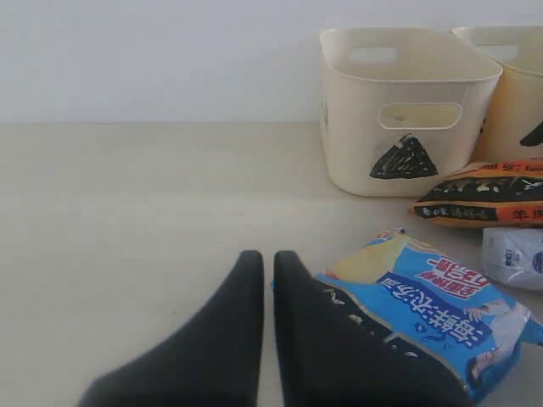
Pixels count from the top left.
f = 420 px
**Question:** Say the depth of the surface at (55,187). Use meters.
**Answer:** 0.489 m

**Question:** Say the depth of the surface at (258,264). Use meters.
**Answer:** 0.107 m

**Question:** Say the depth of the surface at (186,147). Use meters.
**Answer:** 0.581 m

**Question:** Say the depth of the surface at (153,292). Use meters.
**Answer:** 0.347 m

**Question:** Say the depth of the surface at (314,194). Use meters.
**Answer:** 0.471 m

